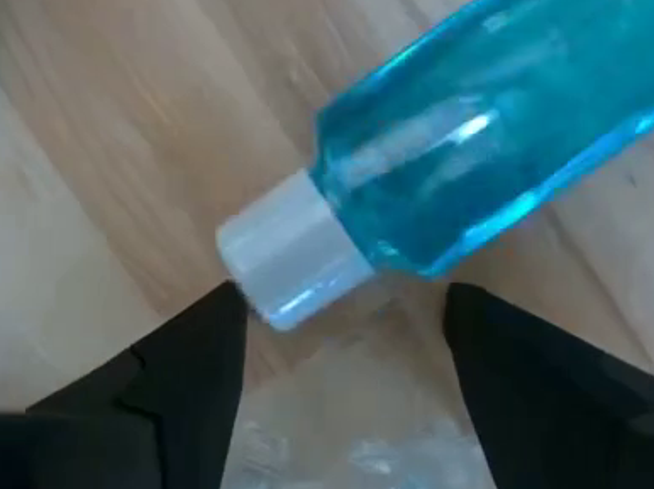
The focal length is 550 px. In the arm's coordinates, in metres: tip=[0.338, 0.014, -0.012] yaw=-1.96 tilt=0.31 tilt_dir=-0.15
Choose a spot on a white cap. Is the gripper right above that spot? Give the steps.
White cap: at (295, 251)
Where the gripper would land: (349, 301)
Offset right in the image: about -0.009 m
Offset up in the image: about 0.012 m
Image right, in the arm's axes = (cos(yaw), sin(yaw)) = (cos(-1.96), sin(-1.96)) = (-0.379, -0.925)
Image up, in the arm's axes = (-sin(yaw), cos(yaw)) = (0.925, -0.379)
Move = offset right * image right + offset up * image up = -0.009 * (-0.379, -0.925) + 0.012 * (0.925, -0.379) = (0.015, 0.004) m
Target = tip + move = (0.338, 0.014) + (0.015, 0.004) = (0.353, 0.018) m
Length of the move = sqrt(0.015^2 + 0.004^2) = 0.016 m
Lined up (within 0.02 m)? 0.016 < 0.02, so yes
